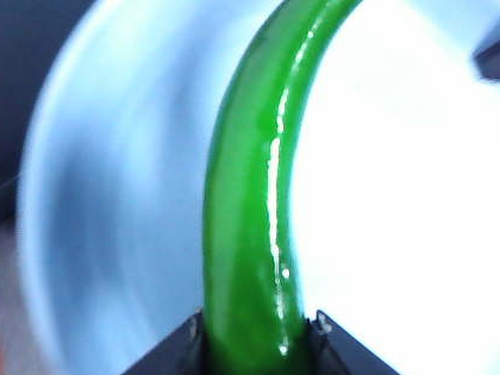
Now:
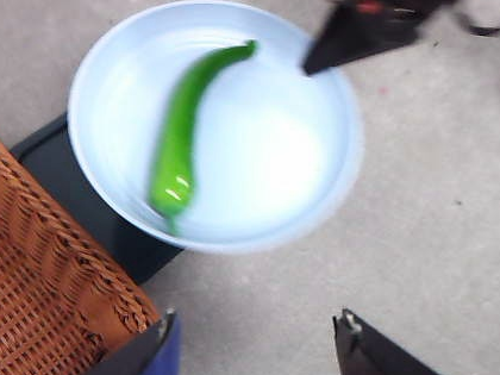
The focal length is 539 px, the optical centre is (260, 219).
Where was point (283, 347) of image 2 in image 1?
hidden
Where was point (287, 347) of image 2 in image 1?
hidden
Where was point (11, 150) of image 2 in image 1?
out of view
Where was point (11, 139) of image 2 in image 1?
out of view
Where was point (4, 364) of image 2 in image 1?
out of view
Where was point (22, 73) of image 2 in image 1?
out of view
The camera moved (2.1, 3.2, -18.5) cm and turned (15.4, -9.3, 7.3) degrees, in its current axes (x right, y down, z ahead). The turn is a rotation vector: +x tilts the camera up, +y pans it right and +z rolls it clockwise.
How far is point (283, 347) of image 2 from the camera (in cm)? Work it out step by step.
Same point in image 1: hidden, so can't triangulate
Estimated depth ≈ 41.0 cm
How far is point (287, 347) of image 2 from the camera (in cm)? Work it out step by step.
Same point in image 1: hidden, so can't triangulate
Estimated depth ≈ 41.1 cm
